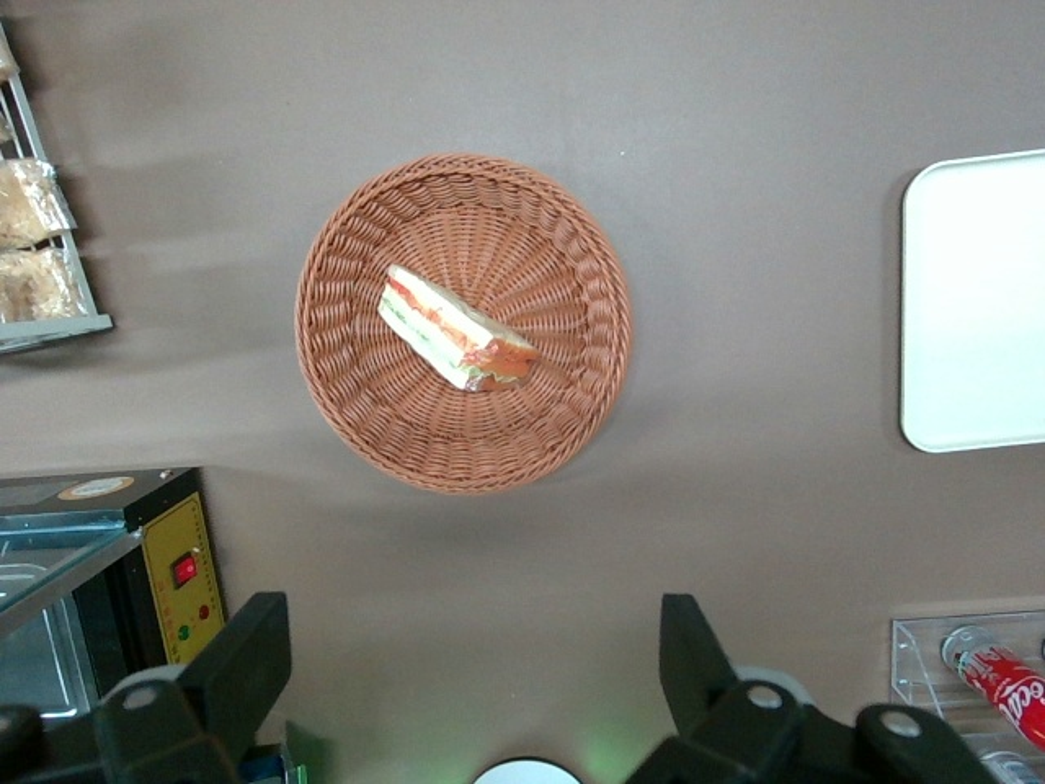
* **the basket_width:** 11.5 in
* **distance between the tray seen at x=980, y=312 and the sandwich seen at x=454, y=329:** 19.0 in
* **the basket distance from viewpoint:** 22.9 in
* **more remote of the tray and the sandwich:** the tray
